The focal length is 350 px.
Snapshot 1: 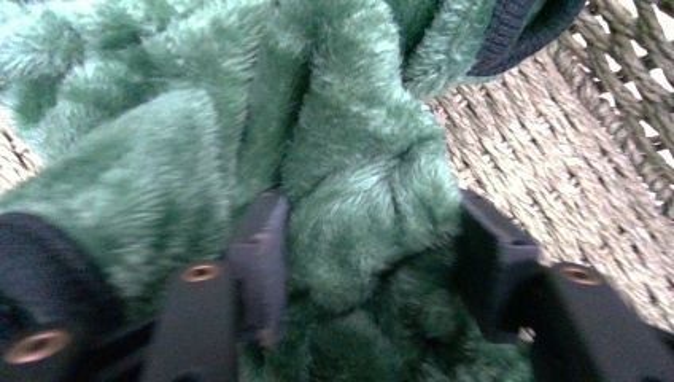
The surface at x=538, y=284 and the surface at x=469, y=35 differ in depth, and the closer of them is the surface at x=538, y=284.
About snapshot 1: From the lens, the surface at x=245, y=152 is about 3.7 inches away.
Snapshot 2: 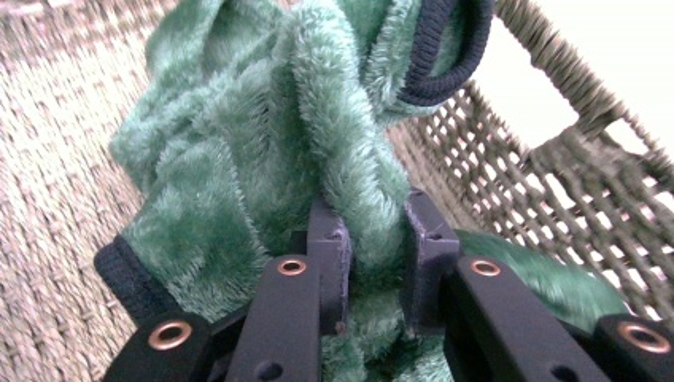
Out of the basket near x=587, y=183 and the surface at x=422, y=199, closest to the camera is the surface at x=422, y=199.
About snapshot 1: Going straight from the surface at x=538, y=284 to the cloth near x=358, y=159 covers 1.9 inches.
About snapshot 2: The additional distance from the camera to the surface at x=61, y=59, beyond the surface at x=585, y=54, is 3.5 inches.
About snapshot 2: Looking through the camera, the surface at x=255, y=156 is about 4.1 inches away.
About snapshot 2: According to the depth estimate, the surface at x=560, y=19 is 5.0 inches from the camera.
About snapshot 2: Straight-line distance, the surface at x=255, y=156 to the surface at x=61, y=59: 7.6 inches.
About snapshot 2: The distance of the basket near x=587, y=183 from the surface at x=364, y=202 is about 4.4 inches.
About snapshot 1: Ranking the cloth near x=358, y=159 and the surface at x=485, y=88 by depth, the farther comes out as the surface at x=485, y=88.
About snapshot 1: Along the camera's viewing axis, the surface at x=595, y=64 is 5.0 inches out.
